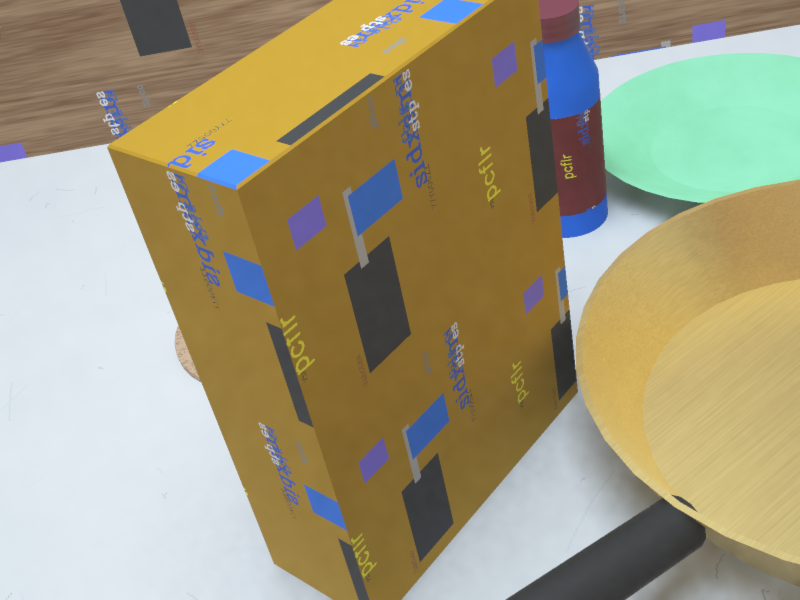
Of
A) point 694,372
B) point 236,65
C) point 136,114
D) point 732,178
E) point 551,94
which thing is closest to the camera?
point 236,65

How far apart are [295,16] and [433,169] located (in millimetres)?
714

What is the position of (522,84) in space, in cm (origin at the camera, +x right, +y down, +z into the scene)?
(4.5, -7.9, 38.9)

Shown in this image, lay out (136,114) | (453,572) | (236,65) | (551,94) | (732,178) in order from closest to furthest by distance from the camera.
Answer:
(236,65)
(453,572)
(551,94)
(732,178)
(136,114)

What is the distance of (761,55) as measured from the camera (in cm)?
67.5

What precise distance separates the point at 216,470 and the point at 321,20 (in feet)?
0.756

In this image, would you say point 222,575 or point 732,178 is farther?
point 732,178

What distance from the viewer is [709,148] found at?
63.5 cm

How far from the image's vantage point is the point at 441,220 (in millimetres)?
373

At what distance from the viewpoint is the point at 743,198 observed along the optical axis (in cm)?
52.5

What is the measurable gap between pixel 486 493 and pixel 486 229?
4.94 inches

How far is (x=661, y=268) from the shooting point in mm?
514

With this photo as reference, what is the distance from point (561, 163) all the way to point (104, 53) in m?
0.633

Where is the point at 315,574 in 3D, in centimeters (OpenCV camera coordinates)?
(-3.4, 11.1, 42.9)

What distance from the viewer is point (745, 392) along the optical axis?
478 mm

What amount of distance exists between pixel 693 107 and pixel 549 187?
28.6 cm

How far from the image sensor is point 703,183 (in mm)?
608

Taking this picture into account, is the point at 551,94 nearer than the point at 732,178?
Yes

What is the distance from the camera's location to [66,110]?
1084 mm

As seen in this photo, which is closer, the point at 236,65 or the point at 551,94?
the point at 236,65

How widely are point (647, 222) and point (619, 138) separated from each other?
0.073m

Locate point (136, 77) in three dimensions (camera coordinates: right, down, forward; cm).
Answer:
(-26.3, -22.2, 106.3)

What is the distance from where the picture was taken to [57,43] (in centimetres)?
103.9
